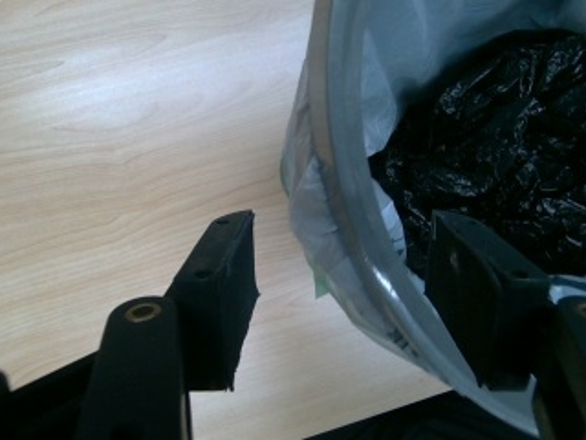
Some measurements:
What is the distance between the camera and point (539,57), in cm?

~22.7 cm

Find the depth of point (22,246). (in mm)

~381 mm

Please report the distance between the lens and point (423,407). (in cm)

~45.3 cm

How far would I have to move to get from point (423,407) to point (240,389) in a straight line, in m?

~0.215 m

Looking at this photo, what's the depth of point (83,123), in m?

~0.382 m

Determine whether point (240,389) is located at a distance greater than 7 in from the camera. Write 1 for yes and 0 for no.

1

